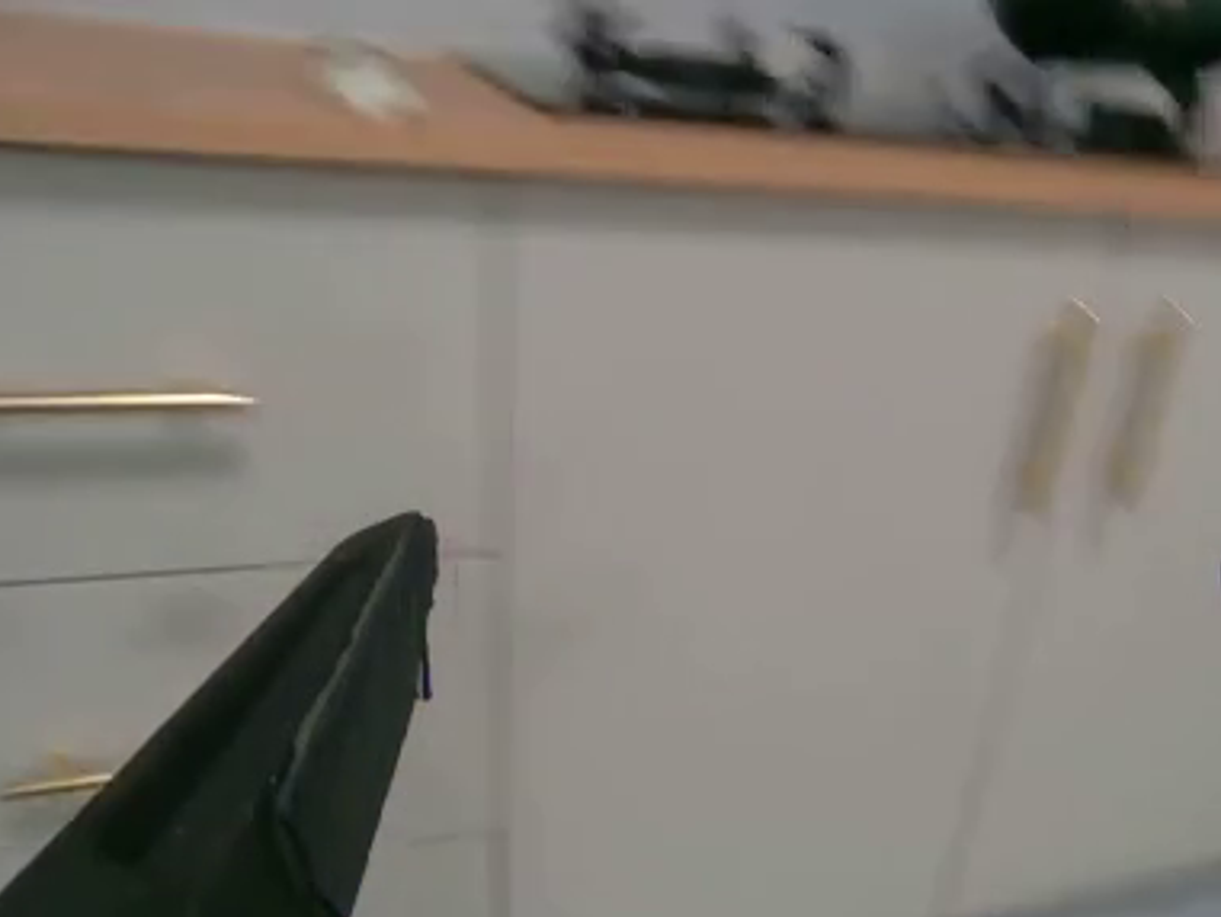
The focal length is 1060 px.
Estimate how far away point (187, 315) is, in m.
0.551
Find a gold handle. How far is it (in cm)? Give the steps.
Position in the image: (1161, 347)
Edge pixels: (1118, 501), (1173, 304)
Apparent size = sqrt((1173 - 1118)^2 + (501 - 304)^2) = 205 px
True size ≈ 16.7 cm
Distance from the camera = focal length * true size / apparent size = 1060 * 16.7 / 205 = 86.4 cm
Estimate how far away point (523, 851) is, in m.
0.853
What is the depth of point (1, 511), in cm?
56.1
